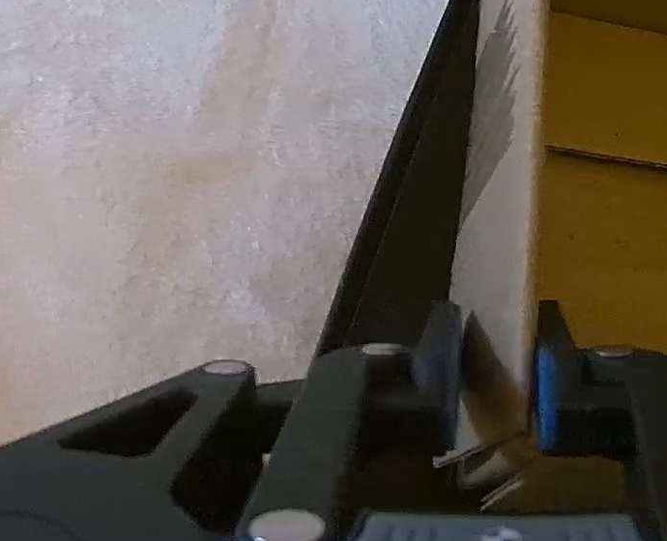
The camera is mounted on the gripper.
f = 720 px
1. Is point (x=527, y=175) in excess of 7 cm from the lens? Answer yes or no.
yes
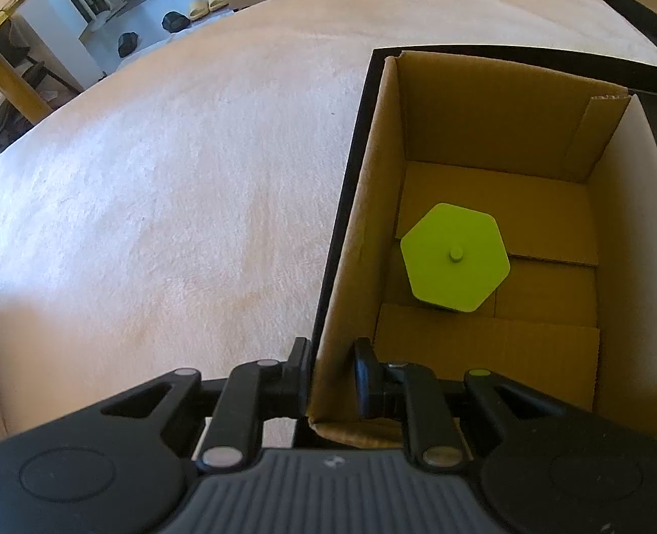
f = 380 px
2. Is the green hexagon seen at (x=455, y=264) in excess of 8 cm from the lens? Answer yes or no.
yes
